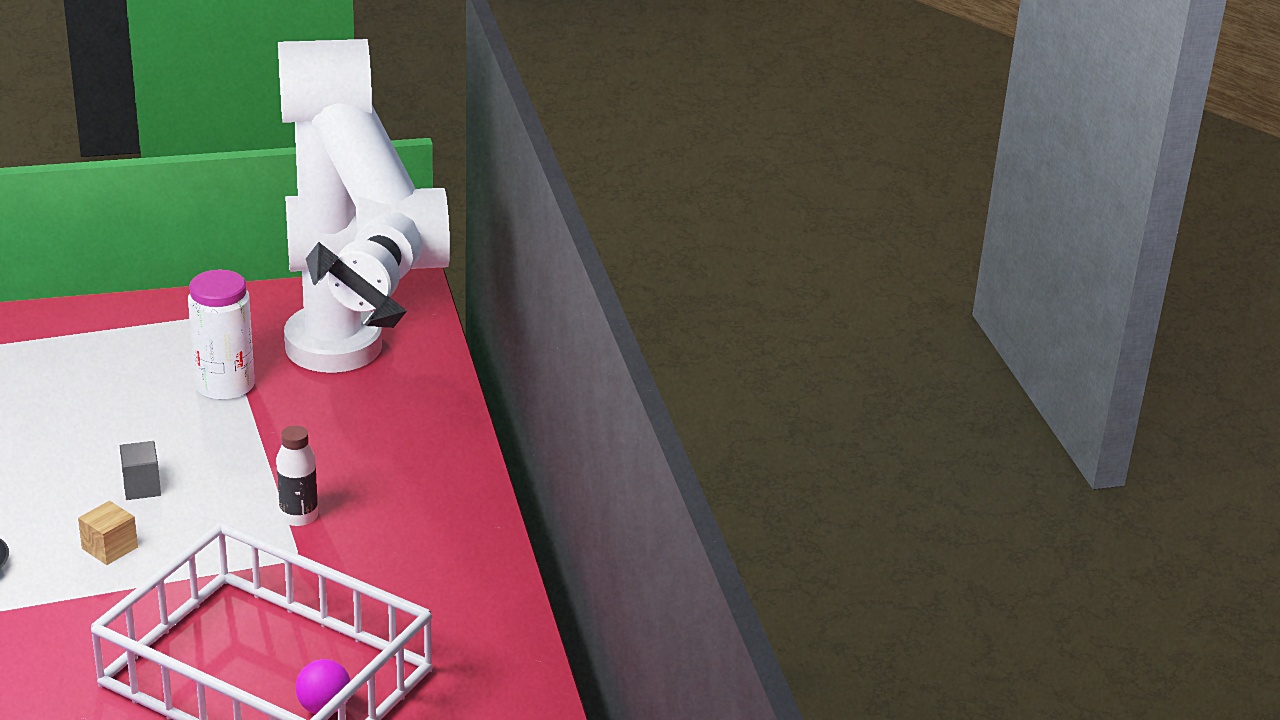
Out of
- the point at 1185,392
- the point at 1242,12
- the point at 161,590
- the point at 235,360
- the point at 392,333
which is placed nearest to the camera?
the point at 161,590

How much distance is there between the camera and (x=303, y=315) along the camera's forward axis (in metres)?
2.768

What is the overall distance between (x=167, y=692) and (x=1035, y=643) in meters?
1.862

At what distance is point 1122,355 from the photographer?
3.829 meters

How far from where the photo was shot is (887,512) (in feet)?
12.823

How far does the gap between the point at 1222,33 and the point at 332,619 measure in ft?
11.854

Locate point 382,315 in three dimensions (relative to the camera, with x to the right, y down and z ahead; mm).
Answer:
(-284, -49, 2359)

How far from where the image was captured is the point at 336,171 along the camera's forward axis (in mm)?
2556

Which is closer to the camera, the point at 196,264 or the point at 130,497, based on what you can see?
the point at 130,497

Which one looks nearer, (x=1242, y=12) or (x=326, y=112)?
(x=326, y=112)

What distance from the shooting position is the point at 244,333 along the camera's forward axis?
2.620 meters

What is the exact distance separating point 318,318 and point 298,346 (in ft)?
0.146

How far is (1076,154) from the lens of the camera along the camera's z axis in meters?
3.924

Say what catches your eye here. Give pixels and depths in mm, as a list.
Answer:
- block (140, 470): 2461 mm
- cube (108, 532): 2361 mm

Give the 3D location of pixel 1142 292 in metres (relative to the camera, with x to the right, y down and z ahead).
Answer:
(0.885, -0.119, 3.761)

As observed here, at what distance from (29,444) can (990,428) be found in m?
2.126

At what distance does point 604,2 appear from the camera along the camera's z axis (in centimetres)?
576.7

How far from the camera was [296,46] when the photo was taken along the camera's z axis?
2.462 metres
